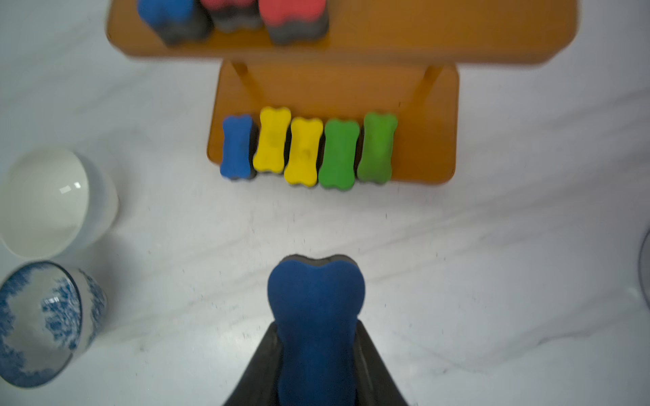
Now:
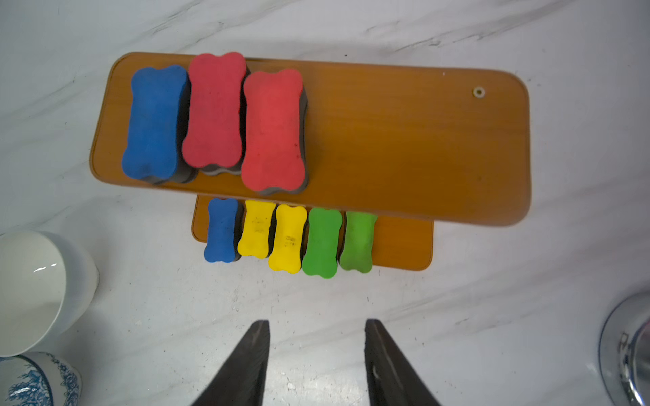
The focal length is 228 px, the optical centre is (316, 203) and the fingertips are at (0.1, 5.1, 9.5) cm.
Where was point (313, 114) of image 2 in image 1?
out of view
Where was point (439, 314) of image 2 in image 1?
[461, 229]
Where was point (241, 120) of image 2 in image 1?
out of view
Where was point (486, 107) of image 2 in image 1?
out of view
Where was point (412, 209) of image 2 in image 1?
[438, 45]
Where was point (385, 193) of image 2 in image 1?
[411, 36]
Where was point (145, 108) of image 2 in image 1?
out of view
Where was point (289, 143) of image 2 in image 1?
out of view
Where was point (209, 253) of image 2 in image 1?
[224, 169]
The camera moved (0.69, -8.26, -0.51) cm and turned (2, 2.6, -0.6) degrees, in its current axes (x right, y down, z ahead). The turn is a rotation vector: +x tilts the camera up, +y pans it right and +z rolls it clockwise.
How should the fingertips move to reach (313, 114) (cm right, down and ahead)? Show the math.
In image 1: out of view, so can't triangulate
Estimated depth ≈ 15.9 cm
Right of the camera ≈ -0.2 cm
Down from the camera ≈ -5.8 cm
From the fingertips = (right, down, depth) − fingertips = (-0.2, -5.8, 15.9) − (0.1, 5.1, 9.5) = (-0.3, -10.9, 6.4) cm
Would closing now pinch that exact spot? no
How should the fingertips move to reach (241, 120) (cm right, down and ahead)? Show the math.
In image 1: out of view, so can't triangulate
Estimated depth ≈ 14.3 cm
Right of the camera ≈ -4.7 cm
Down from the camera ≈ -4.8 cm
From the fingertips = (right, down, depth) − fingertips = (-4.7, -4.8, 14.3) − (0.1, 5.1, 9.5) = (-4.8, -9.9, 4.8) cm
Would closing now pinch that exact spot? no
